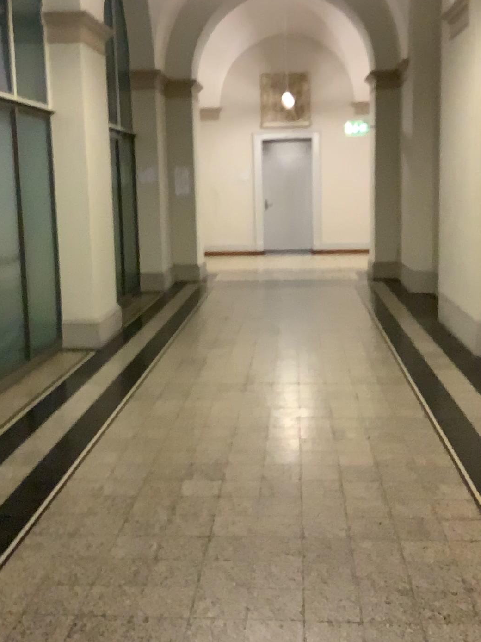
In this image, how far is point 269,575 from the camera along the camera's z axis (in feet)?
9.67

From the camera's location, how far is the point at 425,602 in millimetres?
2743

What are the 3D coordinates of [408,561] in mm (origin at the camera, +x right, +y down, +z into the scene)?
(665, 950, 3035)

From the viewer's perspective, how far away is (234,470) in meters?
3.97

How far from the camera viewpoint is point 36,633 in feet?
8.57

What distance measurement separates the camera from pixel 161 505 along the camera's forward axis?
141 inches

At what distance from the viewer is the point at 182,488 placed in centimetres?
377

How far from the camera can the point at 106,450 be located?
14.1 ft

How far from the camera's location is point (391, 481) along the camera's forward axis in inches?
150

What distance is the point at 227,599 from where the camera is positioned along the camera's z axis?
2.79m

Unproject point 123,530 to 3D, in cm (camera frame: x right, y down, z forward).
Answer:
(-51, 92, 334)
